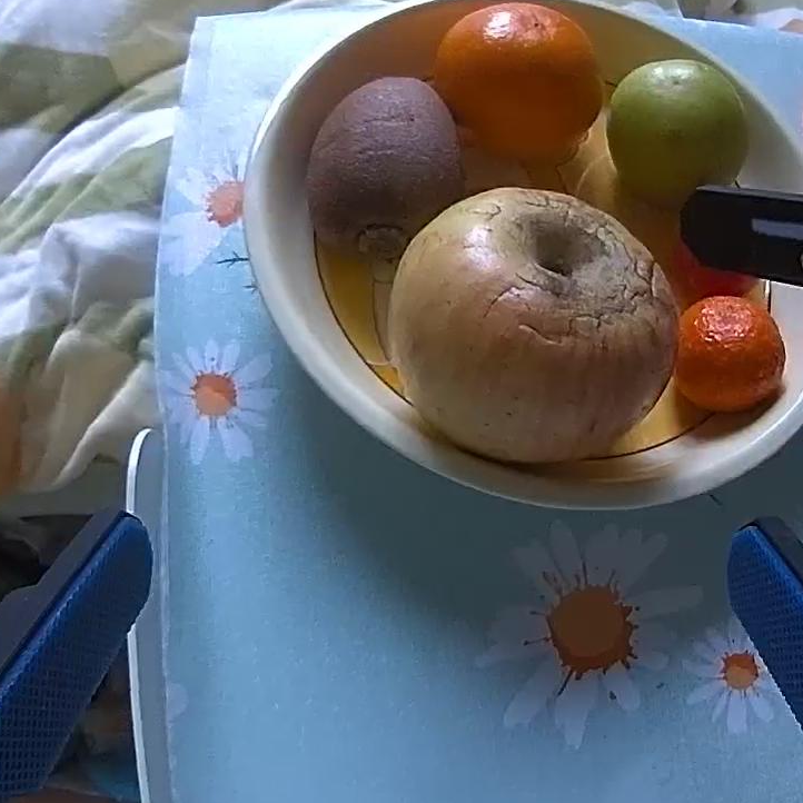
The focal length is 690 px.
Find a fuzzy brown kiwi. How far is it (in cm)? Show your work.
Position in the image: (384, 165)
Edge pixels: (317, 242), (443, 103)
Size in the image = sqrt((443 - 317)^2 + (242 - 103)^2) = 188 px
Physical size ≈ 5.8 cm
Distance from the camera = focal length * physical size / size in the image = 690 * 5.8 / 188 = 21.3 cm
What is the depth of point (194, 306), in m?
0.21
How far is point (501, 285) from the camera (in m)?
0.15
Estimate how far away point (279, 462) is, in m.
0.19
